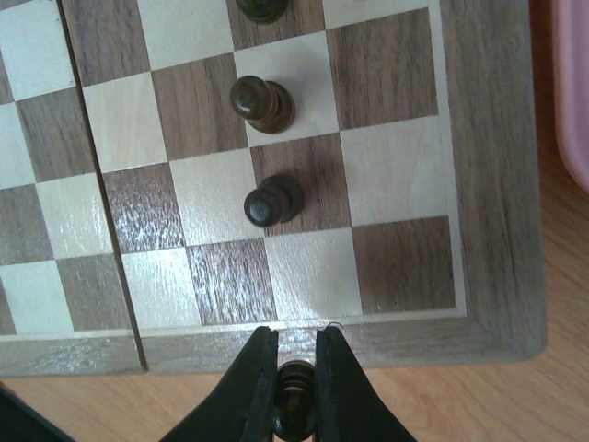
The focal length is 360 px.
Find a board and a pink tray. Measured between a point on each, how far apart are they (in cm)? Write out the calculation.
Board: pixel (409, 249), depth ~ 11.6 cm
Pink tray: pixel (571, 112), depth ~ 10.9 cm
Offset in the image plane ~ 6.4 cm
Depth offset = 11.6 - 10.9 = 0.7 cm
Distance = sqrt(offset in the image plane**2 + depth offset**2) = sqrt(6.4**2 + 0.7**2) = 6.4 cm
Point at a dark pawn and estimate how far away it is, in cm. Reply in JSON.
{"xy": [274, 203], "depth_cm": 9.5}
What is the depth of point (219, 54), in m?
0.116
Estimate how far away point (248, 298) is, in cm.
13.0
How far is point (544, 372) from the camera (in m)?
0.138
